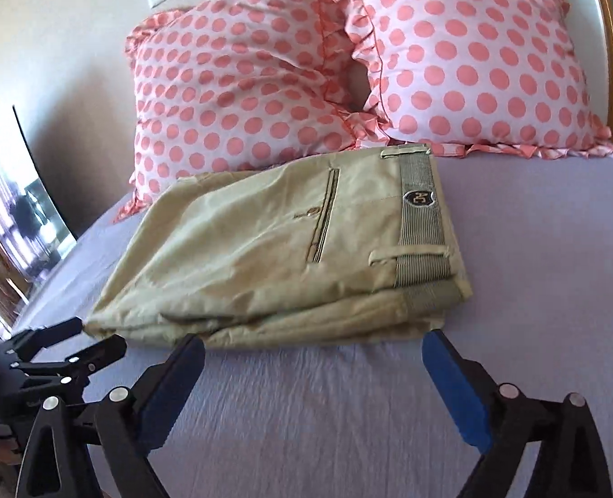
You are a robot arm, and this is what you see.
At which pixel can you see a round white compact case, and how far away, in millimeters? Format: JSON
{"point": null, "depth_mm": null}
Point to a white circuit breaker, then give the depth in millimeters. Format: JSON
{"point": null, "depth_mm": null}
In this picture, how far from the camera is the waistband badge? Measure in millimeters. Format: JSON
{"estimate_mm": 200}
